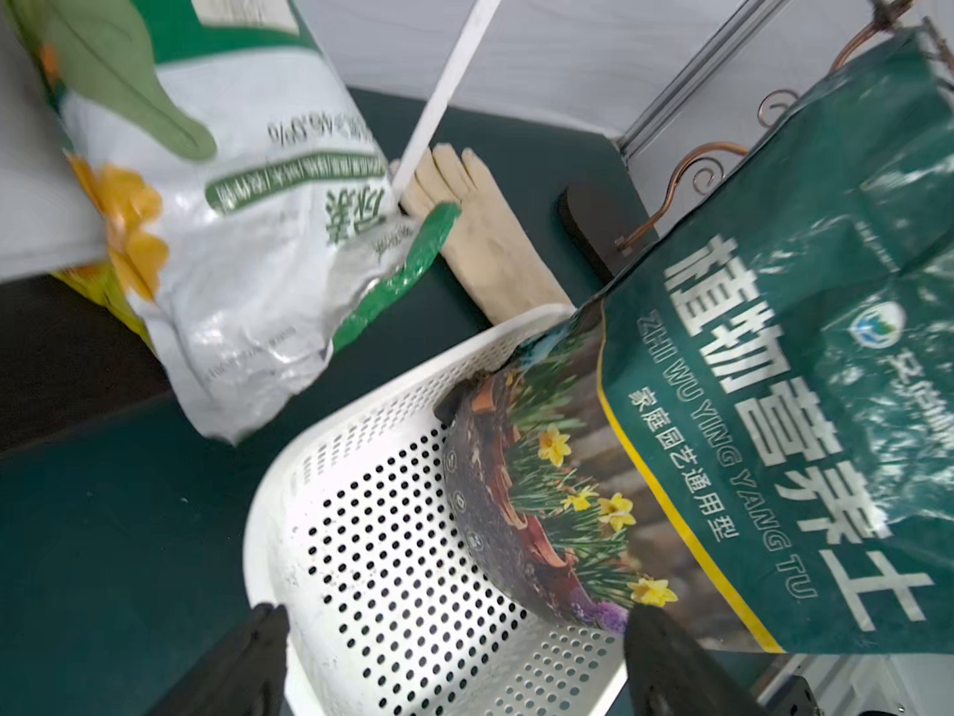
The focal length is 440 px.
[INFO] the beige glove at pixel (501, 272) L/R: right
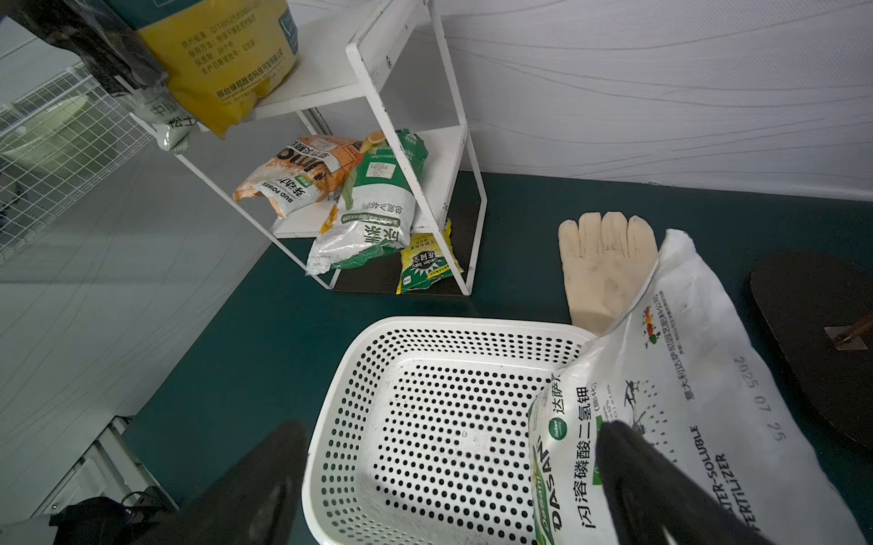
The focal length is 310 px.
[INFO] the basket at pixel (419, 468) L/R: left
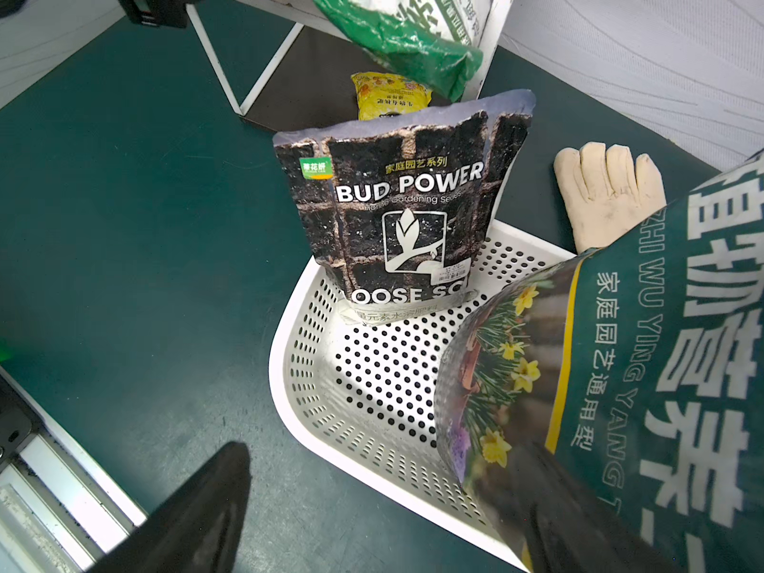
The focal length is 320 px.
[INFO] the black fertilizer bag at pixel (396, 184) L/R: right
